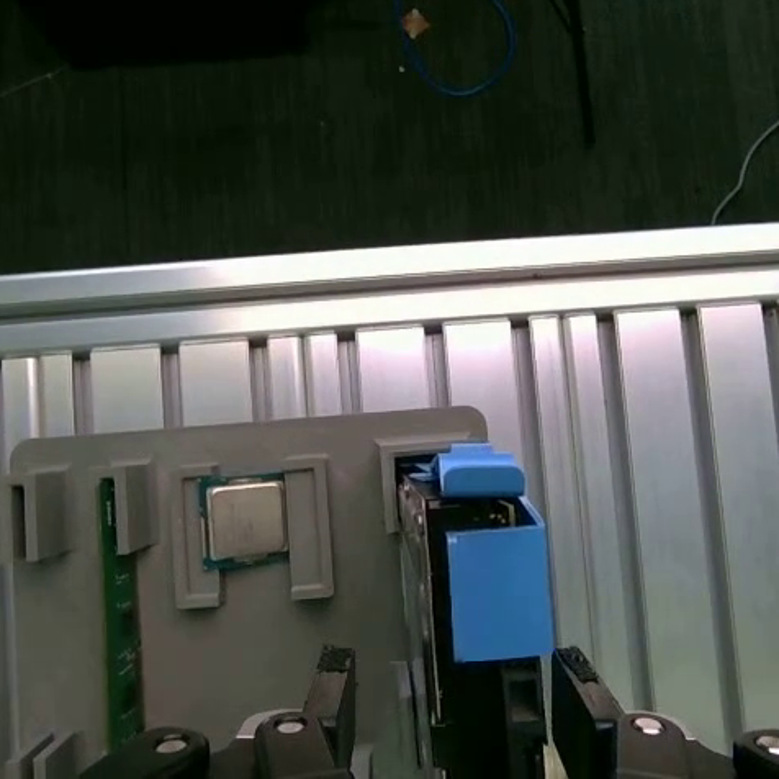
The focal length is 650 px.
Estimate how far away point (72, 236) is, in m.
1.112
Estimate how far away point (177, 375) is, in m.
0.289
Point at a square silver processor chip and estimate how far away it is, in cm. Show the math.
Position in the image: (243, 509)
Endpoints: (243, 482), (247, 560)
Apparent size = √((247 - 243)² + (560 - 482)²) = 78 px
Physical size ≈ 3.2 cm
Distance = focal length · physical size / apparent size = 650 · 3.2 / 78 = 26.7 cm
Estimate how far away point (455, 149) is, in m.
1.152
